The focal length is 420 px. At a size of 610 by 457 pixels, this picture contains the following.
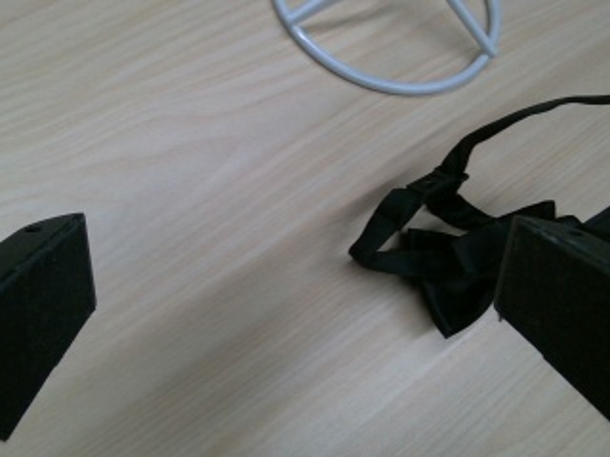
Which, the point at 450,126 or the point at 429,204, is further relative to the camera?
the point at 450,126

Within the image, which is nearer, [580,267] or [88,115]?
[580,267]

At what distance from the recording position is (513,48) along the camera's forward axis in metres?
0.25

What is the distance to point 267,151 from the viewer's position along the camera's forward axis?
19.3cm

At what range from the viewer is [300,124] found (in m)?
0.20

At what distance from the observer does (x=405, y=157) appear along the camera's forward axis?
21.1cm

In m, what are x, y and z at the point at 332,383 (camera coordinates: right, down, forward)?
(0.011, 0.062, 0.168)

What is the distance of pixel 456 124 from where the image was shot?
0.740 feet

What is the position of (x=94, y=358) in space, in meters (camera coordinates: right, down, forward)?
(-0.079, 0.049, 0.148)

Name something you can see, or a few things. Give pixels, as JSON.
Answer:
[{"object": "bow tie", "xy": [458, 265]}]

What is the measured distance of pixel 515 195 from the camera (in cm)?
22.0

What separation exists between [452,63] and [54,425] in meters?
0.26

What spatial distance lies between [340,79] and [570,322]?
0.554 ft

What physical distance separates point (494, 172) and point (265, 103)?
12.2 centimetres

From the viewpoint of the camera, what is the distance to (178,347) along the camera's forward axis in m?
0.16

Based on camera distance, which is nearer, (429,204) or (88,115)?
(88,115)

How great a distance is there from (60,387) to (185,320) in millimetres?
50

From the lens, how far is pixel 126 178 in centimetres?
17.3
